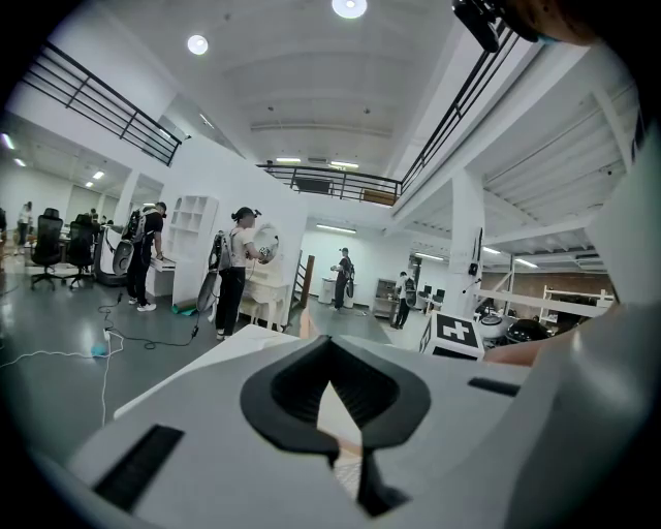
depth to the surface at (x=321, y=305): 4.2 metres
extra depth of the surface at (x=434, y=260) over the surface at (x=348, y=324): 1.1 metres
the surface at (x=373, y=125) range from camera: 4.0 metres
depth to the surface at (x=379, y=212): 3.6 metres
